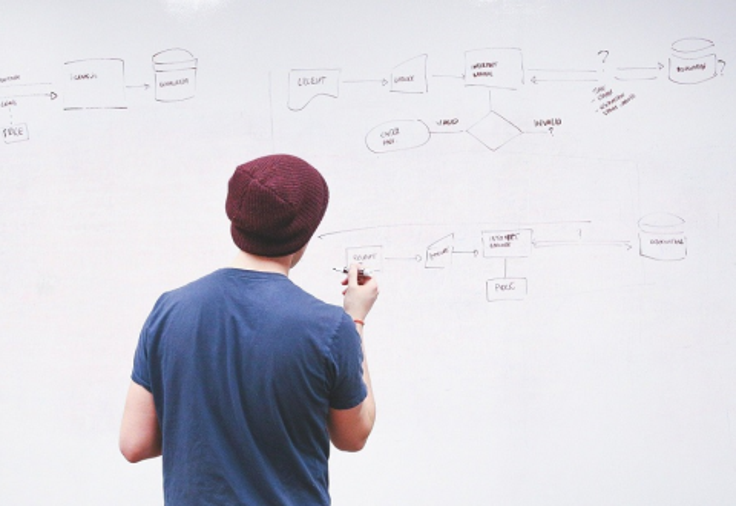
Operator: need width of the knit hat
Robot: 0.8 ft
